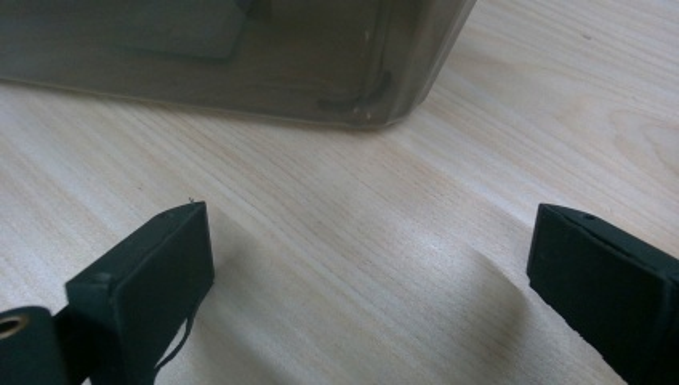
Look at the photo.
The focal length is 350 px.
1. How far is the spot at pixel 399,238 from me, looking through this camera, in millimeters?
111 mm
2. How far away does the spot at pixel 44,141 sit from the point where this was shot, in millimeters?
120 mm
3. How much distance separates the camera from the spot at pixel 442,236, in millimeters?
112 mm
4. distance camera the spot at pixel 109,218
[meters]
0.108 m
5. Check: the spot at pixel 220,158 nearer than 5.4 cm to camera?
Nope
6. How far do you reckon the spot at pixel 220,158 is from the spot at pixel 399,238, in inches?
2.6 in
